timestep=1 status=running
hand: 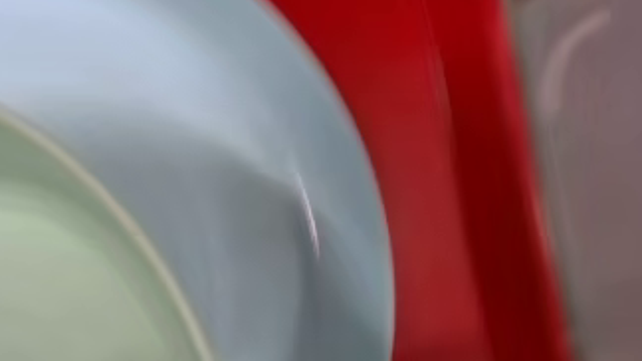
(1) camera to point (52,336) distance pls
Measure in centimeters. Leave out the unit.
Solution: 13.9
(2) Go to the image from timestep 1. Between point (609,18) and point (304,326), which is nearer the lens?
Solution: point (304,326)
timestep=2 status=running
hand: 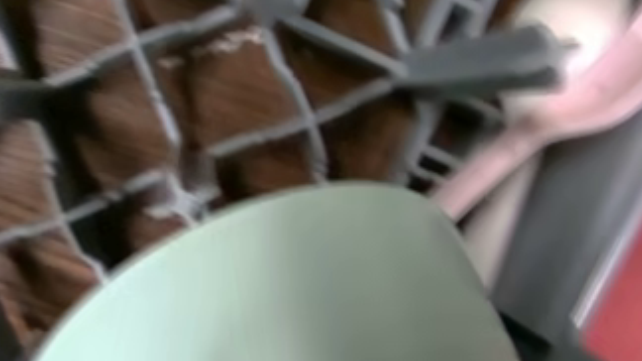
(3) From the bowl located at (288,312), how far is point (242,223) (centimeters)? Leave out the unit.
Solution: 1.7
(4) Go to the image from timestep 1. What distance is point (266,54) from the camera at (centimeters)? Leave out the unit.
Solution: 16.0
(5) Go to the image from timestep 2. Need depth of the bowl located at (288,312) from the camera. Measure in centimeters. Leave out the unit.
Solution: 10.5
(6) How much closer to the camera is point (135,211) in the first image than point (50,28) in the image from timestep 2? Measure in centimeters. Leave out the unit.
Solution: 3.6
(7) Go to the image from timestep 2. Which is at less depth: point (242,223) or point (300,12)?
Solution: point (242,223)
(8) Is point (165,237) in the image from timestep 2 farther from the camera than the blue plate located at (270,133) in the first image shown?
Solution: yes
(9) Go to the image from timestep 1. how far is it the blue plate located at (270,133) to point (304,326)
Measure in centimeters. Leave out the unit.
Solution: 4.9
